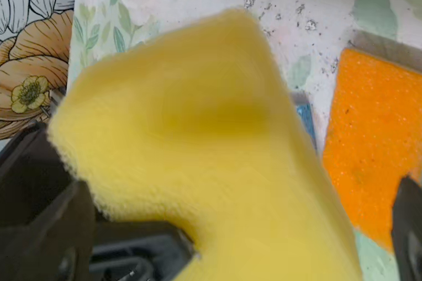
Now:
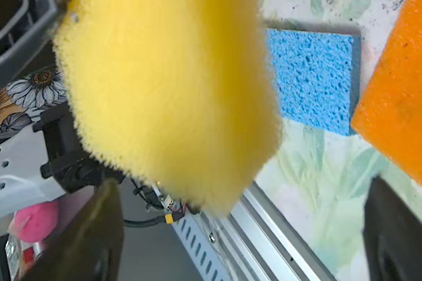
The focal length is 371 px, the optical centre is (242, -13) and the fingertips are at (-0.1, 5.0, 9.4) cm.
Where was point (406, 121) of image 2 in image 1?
[363, 187]
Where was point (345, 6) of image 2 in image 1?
[289, 74]
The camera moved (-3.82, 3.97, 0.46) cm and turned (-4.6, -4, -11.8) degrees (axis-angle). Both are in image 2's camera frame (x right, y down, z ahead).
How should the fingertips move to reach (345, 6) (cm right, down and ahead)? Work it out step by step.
Same point in image 1: (289, 74)
Lens distortion: small, but non-square pixels can throw off triangulation
Depth ~ 32.3 cm
Right of the camera ~ 9.0 cm
Down from the camera ~ 1.5 cm
Offset = (right, down, depth) - fingertips = (9.0, 1.5, 32.3) - (-0.1, 5.0, 9.4) = (9.1, -3.5, 22.9) cm
If I closed now, would that point be between the fingertips? no
